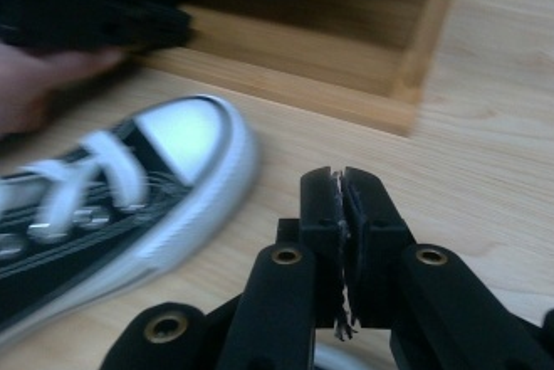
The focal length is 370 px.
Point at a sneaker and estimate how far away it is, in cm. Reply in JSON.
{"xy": [64, 231], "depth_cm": 14.8}
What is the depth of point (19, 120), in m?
0.219
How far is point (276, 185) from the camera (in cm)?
21.7
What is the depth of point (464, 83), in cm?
26.0
